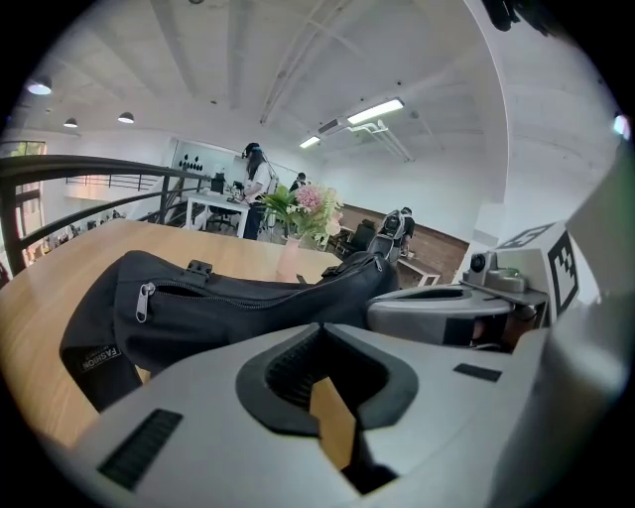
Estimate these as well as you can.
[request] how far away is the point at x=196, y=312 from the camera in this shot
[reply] Approximately 0.3 feet.
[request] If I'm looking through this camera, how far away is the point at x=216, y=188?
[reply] Approximately 8.9 feet.
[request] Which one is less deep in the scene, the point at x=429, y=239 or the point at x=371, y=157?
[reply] The point at x=429, y=239.
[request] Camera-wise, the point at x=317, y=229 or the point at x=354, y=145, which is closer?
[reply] The point at x=317, y=229.
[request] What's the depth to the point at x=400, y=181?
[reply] Approximately 9.6 feet.
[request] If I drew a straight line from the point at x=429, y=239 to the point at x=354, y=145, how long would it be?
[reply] Approximately 10.8 feet.
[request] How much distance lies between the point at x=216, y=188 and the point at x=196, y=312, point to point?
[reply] Approximately 12.0 feet.
